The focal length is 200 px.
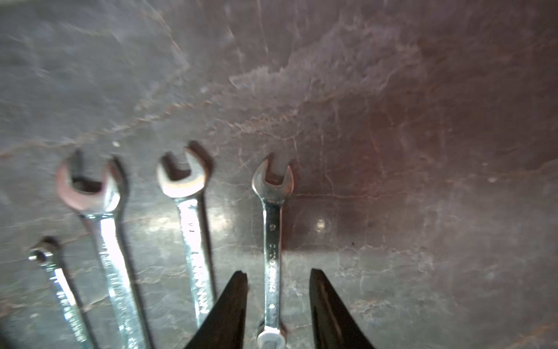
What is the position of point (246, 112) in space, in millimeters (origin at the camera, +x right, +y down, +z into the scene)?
(-16, -30, 106)

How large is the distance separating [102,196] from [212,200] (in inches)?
2.48

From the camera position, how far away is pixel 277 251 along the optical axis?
0.12 meters

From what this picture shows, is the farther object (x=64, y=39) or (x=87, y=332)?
(x=87, y=332)

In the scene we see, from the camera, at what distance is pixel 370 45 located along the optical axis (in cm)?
10.1

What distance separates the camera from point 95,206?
0.12 meters

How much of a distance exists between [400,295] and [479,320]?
6.3cm

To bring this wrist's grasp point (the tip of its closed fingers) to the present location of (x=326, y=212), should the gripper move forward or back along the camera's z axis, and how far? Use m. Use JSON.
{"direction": "forward", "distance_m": 0.024}

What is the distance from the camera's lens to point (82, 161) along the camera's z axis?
11.0cm

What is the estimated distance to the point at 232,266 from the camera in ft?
0.41

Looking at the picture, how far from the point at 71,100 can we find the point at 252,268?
134mm

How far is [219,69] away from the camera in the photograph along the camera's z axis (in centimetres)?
10.2

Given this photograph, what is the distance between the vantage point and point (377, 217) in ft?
0.40

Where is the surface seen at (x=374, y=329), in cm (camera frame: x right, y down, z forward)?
(7.0, 10.3, 13.8)

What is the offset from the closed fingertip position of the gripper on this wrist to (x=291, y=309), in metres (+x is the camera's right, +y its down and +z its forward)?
(0.011, 0.036, 0.038)

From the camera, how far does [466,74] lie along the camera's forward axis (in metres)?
0.10

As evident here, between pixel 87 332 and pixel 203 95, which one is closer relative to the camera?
pixel 203 95

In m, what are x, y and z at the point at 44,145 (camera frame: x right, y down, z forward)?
(-0.128, -0.014, 0.108)

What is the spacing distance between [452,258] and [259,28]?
0.574 ft

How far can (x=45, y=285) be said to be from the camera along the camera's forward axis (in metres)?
0.13

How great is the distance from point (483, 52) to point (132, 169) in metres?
0.20

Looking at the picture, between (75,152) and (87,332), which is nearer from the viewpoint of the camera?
(75,152)

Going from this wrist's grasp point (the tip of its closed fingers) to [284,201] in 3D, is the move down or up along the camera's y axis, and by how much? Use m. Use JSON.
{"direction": "up", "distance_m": 0.035}

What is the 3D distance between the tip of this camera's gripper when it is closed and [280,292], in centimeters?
4.3

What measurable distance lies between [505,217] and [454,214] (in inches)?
1.29
